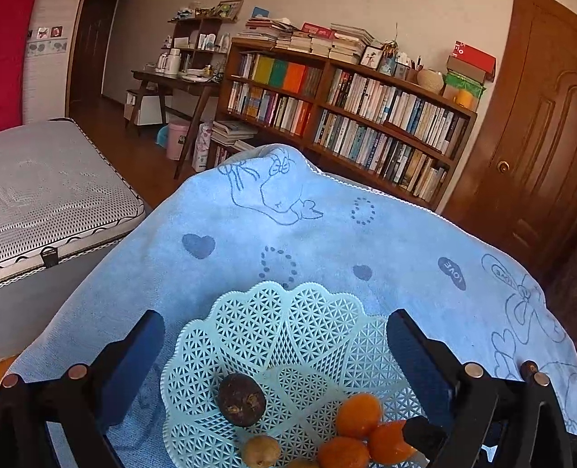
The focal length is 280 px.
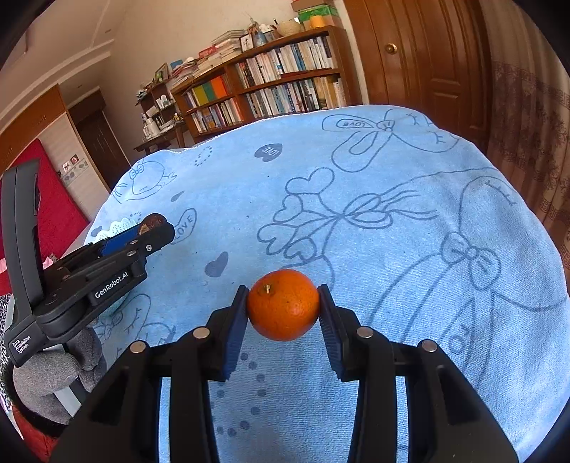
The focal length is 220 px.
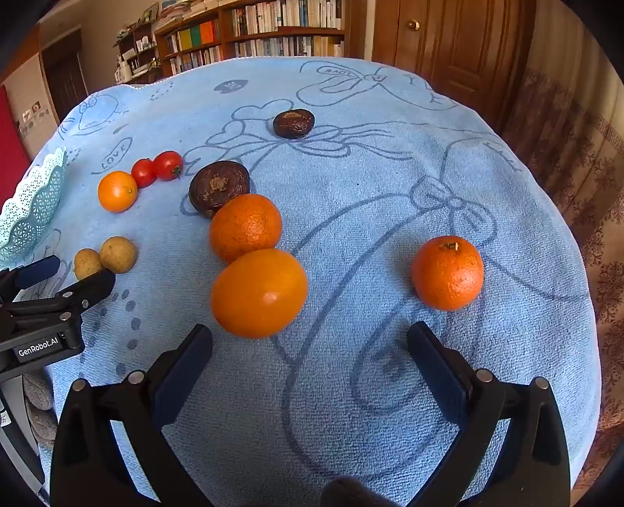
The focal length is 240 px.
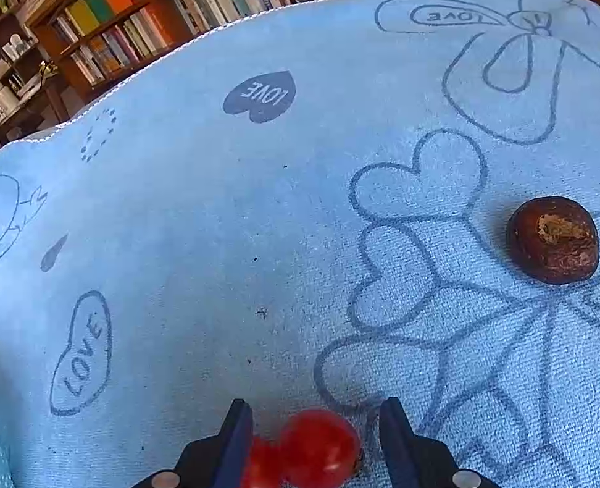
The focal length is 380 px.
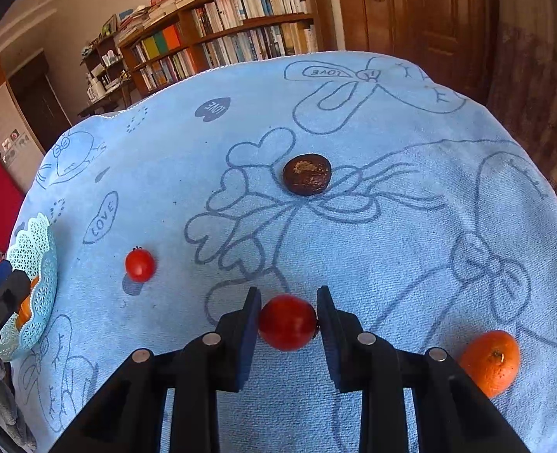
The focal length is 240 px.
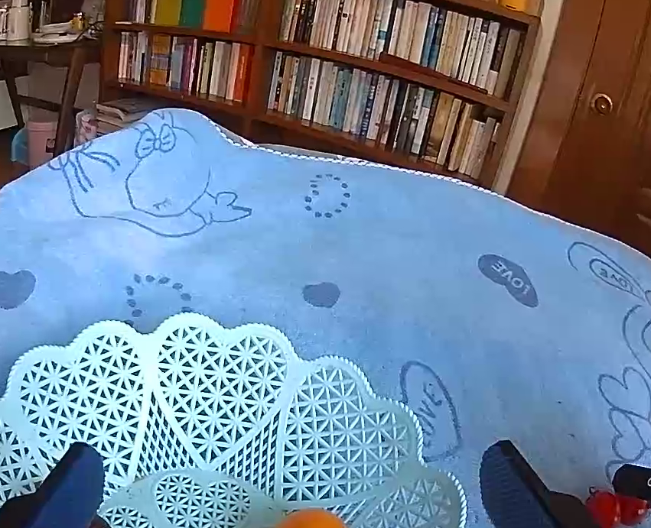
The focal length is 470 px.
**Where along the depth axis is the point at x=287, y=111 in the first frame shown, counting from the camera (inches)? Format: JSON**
{"value_in": 64.2}

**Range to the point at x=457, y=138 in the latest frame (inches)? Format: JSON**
{"value_in": 51.3}

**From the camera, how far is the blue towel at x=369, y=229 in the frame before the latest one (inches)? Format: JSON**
{"value_in": 6.4}

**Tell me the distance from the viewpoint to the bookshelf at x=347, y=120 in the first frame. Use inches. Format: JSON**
{"value_in": 56.1}

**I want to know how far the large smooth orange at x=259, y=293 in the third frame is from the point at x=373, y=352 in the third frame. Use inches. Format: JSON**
{"value_in": 2.3}

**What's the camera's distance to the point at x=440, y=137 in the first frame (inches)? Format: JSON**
{"value_in": 45.4}

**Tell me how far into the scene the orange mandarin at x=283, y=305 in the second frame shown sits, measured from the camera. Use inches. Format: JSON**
{"value_in": 3.8}

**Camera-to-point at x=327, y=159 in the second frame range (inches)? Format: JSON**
{"value_in": 13.5}

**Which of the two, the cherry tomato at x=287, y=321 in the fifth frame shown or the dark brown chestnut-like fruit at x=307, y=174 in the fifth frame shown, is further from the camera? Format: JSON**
{"value": "dark brown chestnut-like fruit"}

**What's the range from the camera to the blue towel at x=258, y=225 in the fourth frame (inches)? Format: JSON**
{"value_in": 8.0}

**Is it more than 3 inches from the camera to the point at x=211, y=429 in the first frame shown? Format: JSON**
{"value": true}

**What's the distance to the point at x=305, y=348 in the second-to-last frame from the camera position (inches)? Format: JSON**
{"value_in": 4.9}

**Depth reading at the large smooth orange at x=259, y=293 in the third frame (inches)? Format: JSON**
{"value_in": 3.6}

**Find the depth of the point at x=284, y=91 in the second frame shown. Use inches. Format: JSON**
{"value_in": 48.1}

